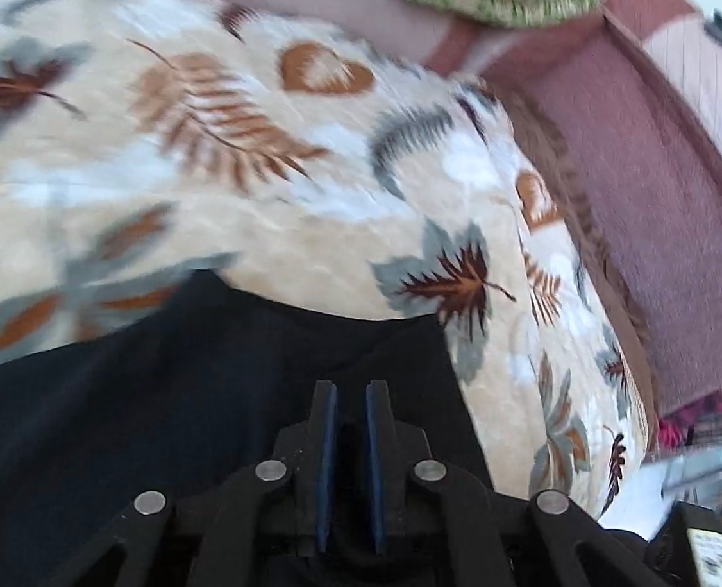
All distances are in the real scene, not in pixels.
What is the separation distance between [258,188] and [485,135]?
1.476ft

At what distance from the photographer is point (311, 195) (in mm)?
268

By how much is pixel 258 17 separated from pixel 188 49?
166mm

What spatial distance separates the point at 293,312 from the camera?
0.686 ft

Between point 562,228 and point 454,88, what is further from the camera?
point 454,88

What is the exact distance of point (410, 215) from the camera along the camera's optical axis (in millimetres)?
329

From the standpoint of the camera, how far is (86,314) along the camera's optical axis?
0.15 meters

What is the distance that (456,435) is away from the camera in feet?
0.72

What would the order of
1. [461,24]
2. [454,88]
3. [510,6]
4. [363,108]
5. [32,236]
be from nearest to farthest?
[32,236]
[363,108]
[510,6]
[461,24]
[454,88]

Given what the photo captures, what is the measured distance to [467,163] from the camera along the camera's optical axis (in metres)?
0.41

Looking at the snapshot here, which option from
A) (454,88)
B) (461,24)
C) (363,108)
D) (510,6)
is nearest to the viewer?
(363,108)

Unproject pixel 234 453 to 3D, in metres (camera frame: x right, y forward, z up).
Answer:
(-0.051, 0.145, -0.065)

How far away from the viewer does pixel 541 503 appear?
0.07 meters

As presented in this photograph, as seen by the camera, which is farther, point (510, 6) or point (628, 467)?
point (510, 6)

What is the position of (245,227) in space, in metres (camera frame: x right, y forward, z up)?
(-0.068, 0.225, 0.039)

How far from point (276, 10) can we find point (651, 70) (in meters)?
0.64

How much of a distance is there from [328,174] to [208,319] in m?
0.17

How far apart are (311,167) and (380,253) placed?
0.08m

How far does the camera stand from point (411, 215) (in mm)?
331

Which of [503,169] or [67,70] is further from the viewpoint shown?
[503,169]

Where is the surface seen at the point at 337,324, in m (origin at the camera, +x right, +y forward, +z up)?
(-0.013, 0.218, -0.017)

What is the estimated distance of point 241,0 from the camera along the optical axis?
1.244 ft

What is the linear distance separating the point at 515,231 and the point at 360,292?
208mm
